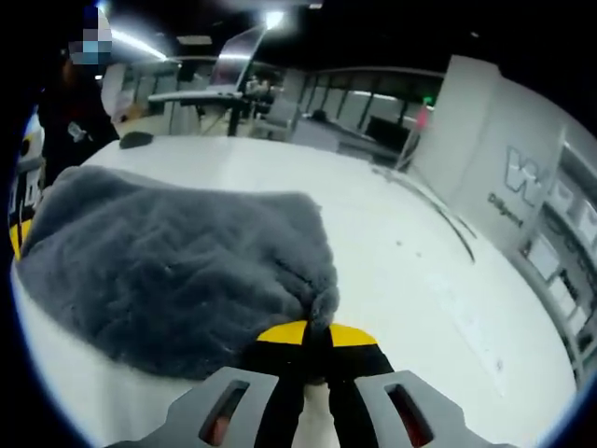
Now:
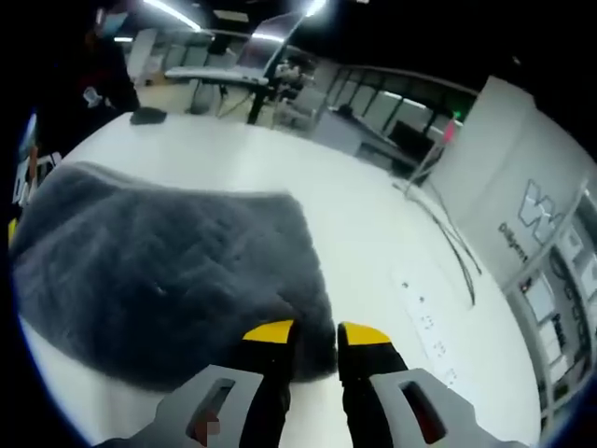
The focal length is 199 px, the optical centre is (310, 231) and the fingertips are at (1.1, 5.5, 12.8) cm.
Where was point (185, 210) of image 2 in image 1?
[199, 204]
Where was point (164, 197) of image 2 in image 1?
[181, 193]
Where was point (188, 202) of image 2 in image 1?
[203, 197]
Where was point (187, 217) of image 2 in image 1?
[201, 209]
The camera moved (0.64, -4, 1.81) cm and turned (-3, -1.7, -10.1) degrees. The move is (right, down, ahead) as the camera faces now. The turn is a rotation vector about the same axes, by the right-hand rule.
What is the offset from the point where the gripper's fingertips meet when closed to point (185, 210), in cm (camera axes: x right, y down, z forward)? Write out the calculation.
In image 1: (199, 204)
Lens distortion: too large to triangulate
Depth ≈ 13.9 cm
Right of the camera ≈ -10.3 cm
Down from the camera ≈ -1.8 cm
Offset = (right, down, depth) - fingertips = (-10.3, -1.8, 13.9) - (1.1, 5.5, 12.8) = (-11.4, -7.3, 1.1) cm
Between the fingers? no
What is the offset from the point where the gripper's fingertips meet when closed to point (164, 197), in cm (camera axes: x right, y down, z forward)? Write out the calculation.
In image 1: (181, 193)
Lens distortion: too large to triangulate
Depth ≈ 13.6 cm
Right of the camera ≈ -12.7 cm
Down from the camera ≈ -3.0 cm
Offset = (right, down, depth) - fingertips = (-12.7, -3.0, 13.6) - (1.1, 5.5, 12.8) = (-13.8, -8.5, 0.8) cm
Between the fingers? no
